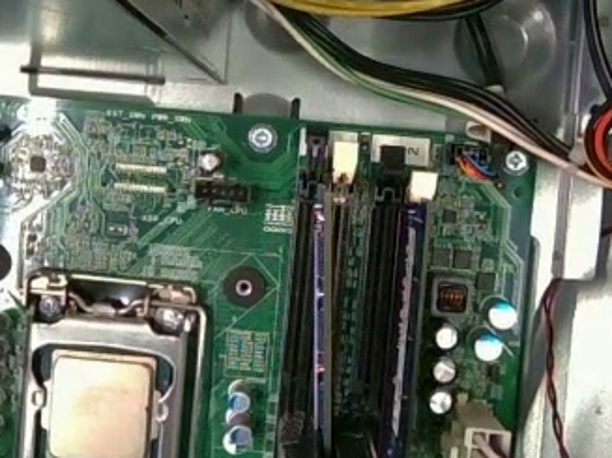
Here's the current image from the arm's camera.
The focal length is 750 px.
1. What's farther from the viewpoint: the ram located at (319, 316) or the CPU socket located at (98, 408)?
the CPU socket
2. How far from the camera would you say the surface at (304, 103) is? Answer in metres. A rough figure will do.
0.22 metres
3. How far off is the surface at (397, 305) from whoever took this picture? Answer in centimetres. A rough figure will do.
20 centimetres
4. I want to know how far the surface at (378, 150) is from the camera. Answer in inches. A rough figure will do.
8 inches
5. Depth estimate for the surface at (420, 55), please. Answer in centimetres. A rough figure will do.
22 centimetres
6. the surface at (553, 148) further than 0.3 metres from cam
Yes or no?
no
